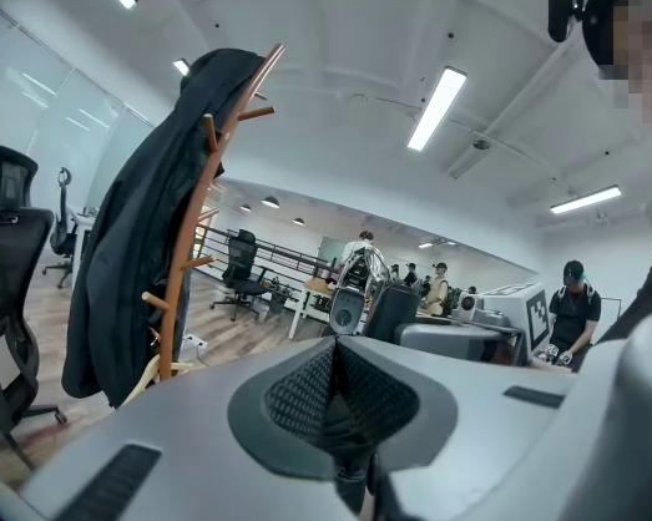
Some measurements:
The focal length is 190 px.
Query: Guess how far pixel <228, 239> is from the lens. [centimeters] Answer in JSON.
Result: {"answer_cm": 239.3}
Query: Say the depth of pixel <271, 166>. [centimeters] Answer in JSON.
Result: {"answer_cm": 335.5}
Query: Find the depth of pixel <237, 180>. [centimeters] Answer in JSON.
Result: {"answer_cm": 346.8}
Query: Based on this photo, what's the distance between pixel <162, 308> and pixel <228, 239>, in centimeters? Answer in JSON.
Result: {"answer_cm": 228.3}
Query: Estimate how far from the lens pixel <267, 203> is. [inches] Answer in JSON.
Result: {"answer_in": 168.5}
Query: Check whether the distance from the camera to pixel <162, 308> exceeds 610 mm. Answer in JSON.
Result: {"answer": false}
